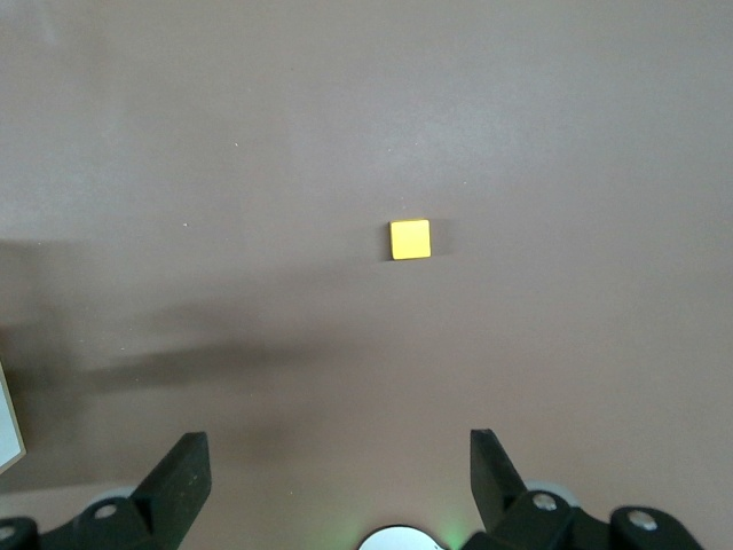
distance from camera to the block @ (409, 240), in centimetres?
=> About 60.2 centimetres
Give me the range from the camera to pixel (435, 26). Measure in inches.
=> About 23.3 inches
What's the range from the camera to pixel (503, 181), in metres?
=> About 0.629 metres
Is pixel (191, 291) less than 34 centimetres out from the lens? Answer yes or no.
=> No
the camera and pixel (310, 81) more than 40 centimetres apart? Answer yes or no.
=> Yes
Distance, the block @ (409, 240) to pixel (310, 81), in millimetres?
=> About 257 millimetres
